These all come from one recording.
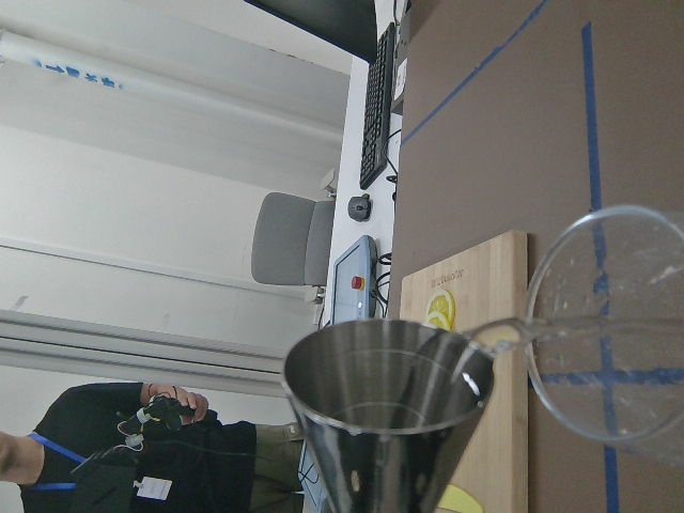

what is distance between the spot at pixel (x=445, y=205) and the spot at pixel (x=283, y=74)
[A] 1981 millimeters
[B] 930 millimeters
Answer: A
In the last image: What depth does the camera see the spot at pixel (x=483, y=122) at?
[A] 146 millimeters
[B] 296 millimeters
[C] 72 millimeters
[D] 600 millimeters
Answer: D
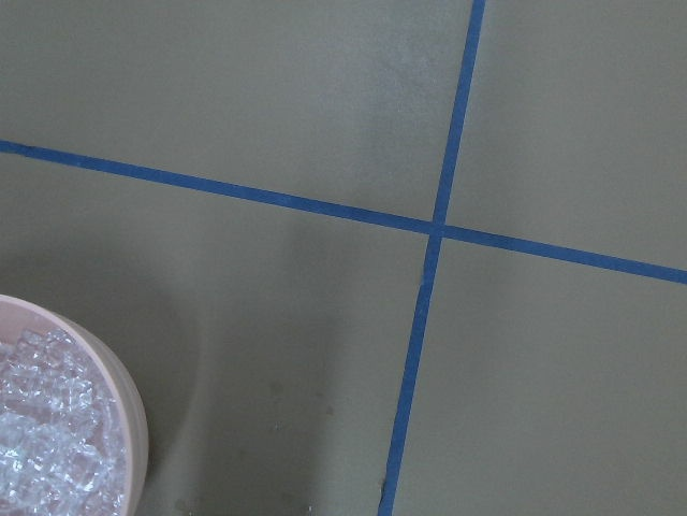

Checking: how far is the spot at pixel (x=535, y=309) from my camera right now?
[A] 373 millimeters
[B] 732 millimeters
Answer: A
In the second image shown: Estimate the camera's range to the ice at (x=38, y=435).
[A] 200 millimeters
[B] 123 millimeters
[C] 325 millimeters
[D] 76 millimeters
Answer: C
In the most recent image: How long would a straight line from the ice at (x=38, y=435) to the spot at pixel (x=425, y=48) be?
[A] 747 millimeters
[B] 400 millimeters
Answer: B
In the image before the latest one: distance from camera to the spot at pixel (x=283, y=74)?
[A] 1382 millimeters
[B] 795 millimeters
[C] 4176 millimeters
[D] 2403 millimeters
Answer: D
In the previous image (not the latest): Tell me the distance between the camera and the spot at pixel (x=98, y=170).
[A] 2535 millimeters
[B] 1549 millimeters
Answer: A
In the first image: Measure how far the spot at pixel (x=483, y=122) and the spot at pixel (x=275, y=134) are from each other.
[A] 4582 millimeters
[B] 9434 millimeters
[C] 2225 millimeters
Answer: C
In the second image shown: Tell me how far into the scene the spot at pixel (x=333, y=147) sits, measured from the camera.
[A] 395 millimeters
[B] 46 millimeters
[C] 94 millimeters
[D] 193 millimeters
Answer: A
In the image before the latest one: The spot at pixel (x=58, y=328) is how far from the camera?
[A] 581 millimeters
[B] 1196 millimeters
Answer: A
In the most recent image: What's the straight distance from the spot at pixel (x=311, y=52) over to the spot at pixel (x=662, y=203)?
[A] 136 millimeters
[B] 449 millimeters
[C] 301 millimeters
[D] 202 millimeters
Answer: C
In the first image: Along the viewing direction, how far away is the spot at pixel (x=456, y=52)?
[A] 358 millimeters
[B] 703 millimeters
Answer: B
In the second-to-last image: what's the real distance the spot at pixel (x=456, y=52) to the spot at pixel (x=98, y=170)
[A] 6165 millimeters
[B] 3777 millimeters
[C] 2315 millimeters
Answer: C
